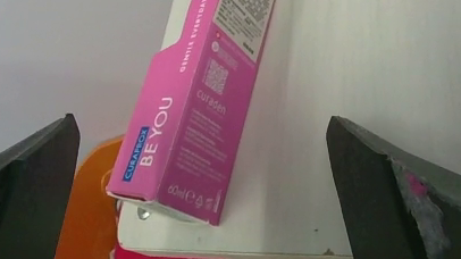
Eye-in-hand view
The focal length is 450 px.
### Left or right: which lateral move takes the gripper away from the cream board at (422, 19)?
left

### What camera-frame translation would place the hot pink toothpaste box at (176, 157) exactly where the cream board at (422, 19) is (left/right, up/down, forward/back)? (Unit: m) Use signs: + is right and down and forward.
[0.088, -0.049, -0.003]

